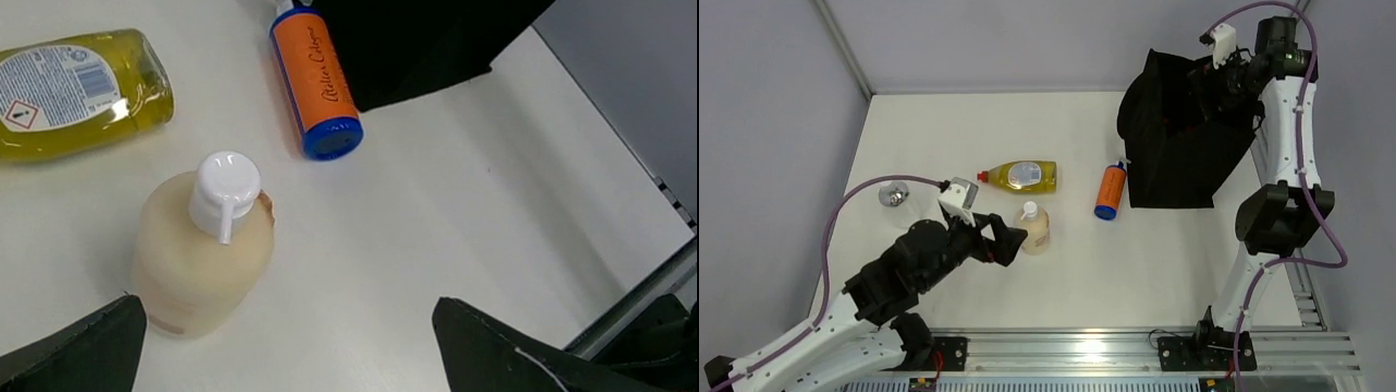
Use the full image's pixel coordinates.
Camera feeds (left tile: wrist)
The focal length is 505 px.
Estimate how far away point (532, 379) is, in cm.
9.2
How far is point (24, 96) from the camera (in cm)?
34.8
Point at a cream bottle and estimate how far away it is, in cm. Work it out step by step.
Location: (200, 250)
Edge pixels: (139, 234), (272, 252)
Size in the image = √((272 − 139)² + (252 − 234)²) = 134 px
Actual size ≈ 7.3 cm
Distance from the camera = focal length × actual size / size in the image = 505 × 7.3 / 134 = 27.5 cm
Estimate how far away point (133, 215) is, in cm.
38.8
